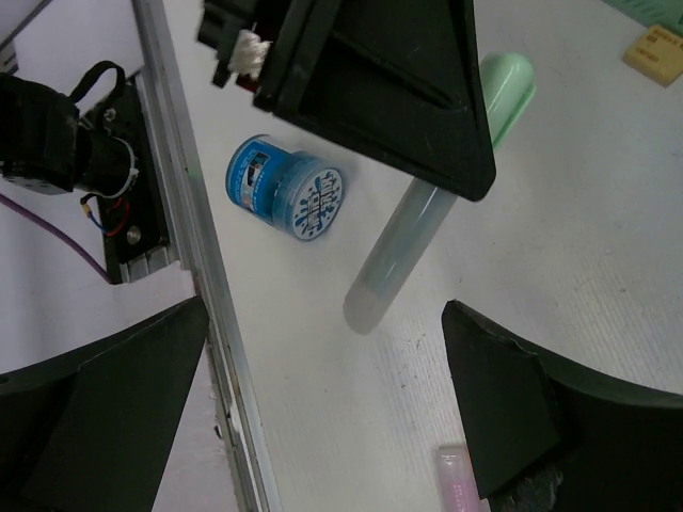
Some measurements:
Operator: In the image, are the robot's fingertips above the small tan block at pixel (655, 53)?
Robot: no
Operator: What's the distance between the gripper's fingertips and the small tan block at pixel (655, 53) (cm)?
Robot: 26.2
